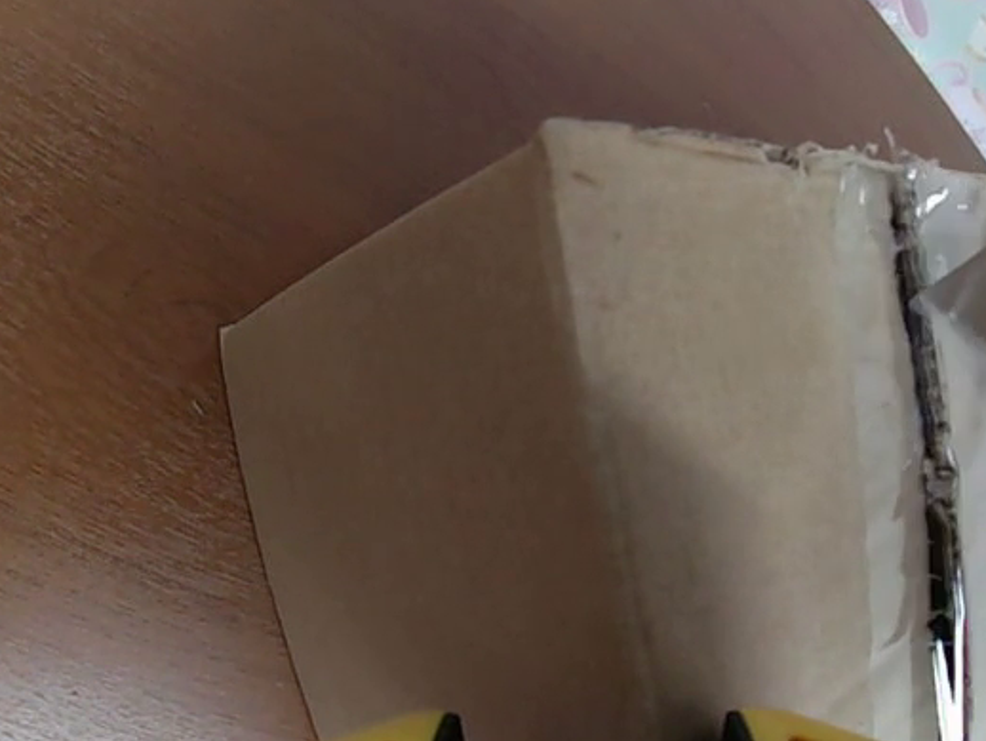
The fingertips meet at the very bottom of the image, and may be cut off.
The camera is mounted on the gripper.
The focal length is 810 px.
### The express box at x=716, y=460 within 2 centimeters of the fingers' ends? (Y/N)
N

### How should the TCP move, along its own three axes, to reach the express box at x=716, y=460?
1.1 centimeters to the right, 2.8 centimeters up and 1.8 centimeters forward

